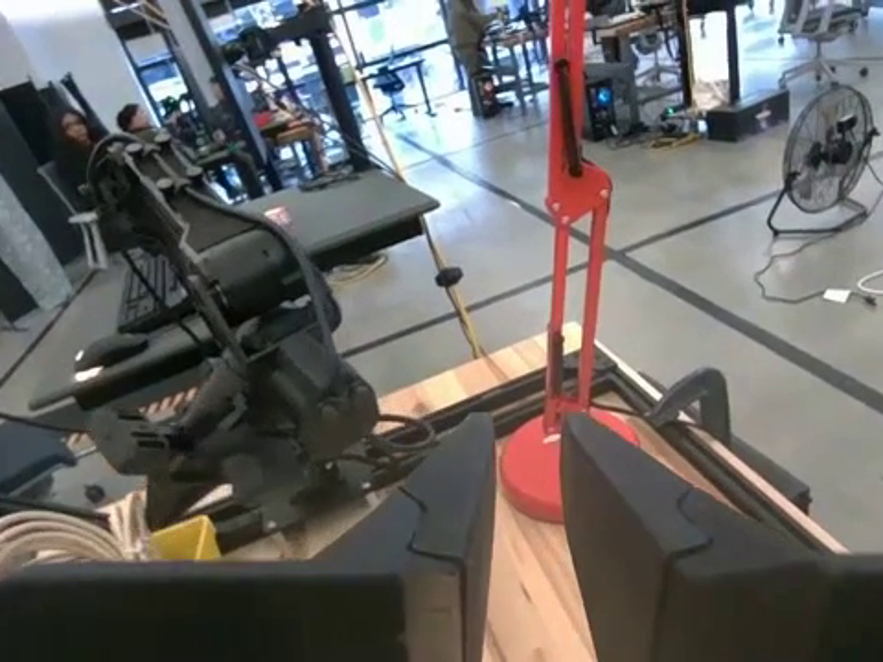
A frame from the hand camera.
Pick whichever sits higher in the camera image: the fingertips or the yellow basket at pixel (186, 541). The fingertips
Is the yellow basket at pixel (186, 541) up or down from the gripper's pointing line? Down
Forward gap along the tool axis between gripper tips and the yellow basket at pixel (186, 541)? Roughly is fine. 0.27 meters
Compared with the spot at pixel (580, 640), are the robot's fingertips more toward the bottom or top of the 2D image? Top
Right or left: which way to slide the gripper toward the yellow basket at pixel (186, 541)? Left
